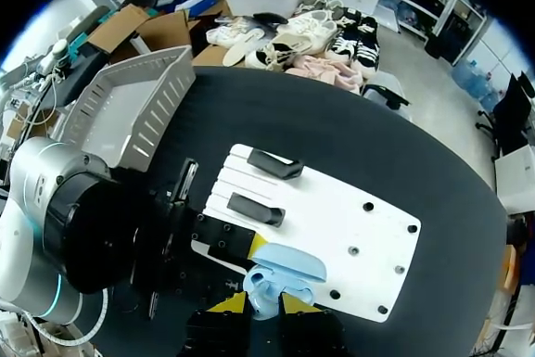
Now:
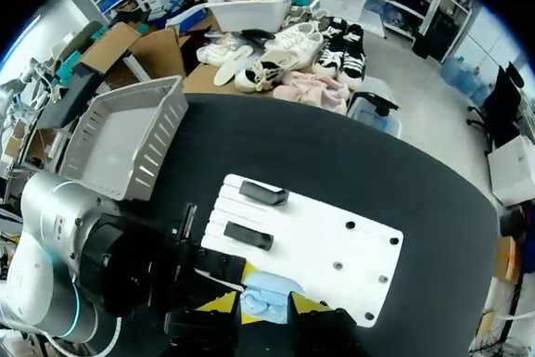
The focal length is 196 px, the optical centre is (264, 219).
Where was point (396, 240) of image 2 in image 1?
[414, 228]
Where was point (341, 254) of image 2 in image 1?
[358, 238]
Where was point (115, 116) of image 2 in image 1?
[117, 90]
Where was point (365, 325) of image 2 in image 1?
[377, 319]
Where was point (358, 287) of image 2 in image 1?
[373, 277]
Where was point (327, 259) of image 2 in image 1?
[343, 242]
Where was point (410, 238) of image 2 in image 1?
[427, 228]
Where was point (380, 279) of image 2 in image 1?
[396, 269]
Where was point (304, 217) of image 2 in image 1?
[319, 194]
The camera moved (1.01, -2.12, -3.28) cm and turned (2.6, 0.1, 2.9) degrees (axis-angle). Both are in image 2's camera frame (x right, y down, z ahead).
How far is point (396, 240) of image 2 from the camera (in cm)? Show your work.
In image 1: (414, 228)
Lens distortion: too large to triangulate
Depth by eye ≈ 24.8 cm
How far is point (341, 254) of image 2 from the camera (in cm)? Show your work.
In image 1: (358, 238)
Lens distortion: too large to triangulate
Depth by eye ≈ 26.3 cm
